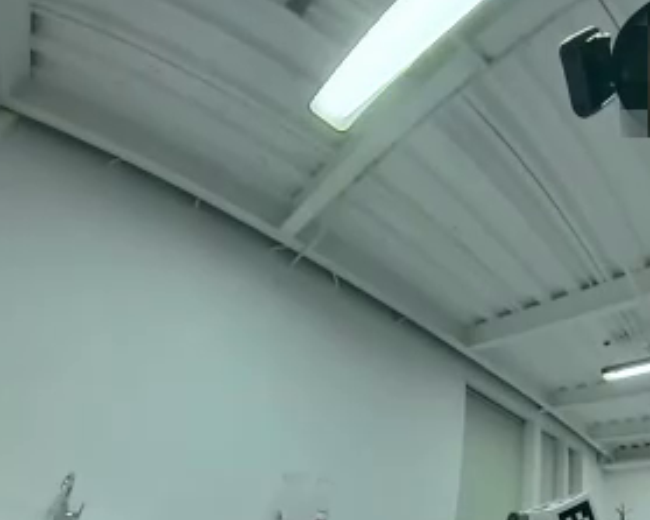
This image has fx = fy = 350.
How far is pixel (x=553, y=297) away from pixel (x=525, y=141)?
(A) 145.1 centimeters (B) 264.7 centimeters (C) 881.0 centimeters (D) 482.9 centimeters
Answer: (A) 145.1 centimeters
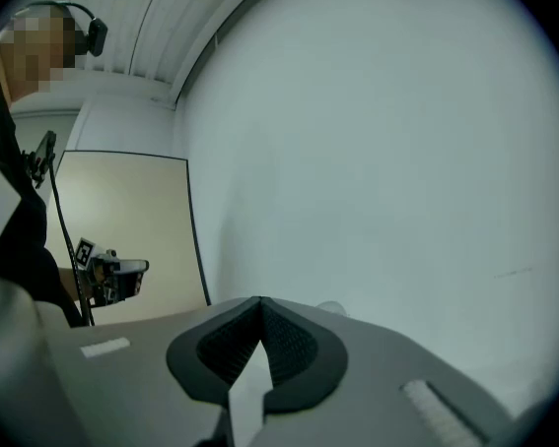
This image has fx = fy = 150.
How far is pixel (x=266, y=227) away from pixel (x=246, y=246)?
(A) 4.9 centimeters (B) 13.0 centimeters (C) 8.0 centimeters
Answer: (B) 13.0 centimeters
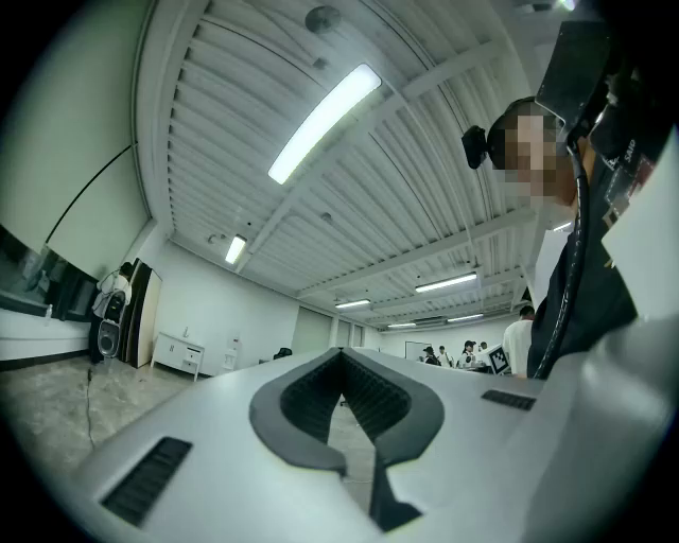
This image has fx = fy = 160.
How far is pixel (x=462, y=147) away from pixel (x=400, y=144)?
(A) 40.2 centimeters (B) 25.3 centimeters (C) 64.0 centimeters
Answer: (C) 64.0 centimeters
